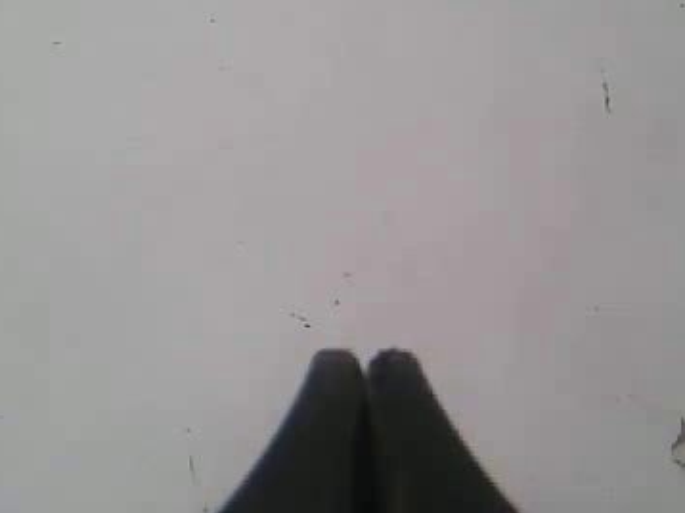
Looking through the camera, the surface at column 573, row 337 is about 13 inches away.
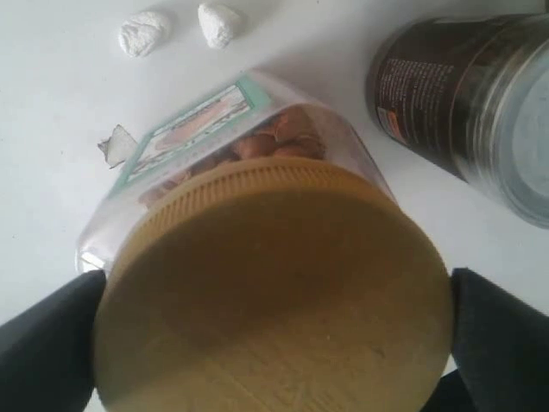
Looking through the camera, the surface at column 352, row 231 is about 3 inches away.
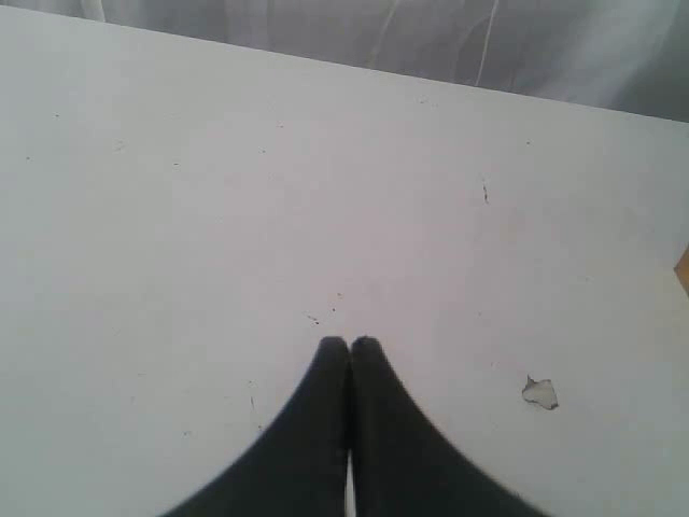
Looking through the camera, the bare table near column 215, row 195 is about 17 inches away.
